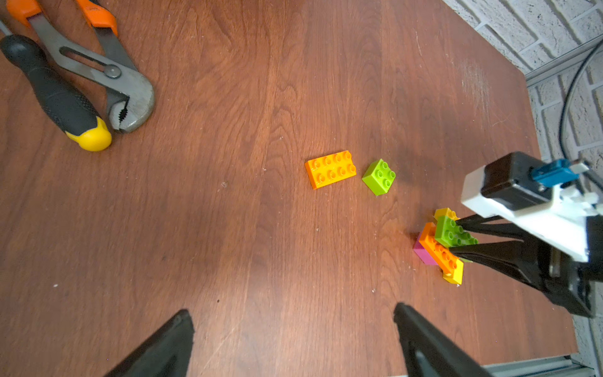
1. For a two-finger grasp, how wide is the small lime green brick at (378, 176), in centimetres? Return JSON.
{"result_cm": 4.2}
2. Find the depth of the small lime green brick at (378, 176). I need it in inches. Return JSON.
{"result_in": 10.8}
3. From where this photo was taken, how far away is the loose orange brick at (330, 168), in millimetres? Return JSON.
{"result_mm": 261}
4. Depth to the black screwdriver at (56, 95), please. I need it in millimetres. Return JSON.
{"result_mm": 151}
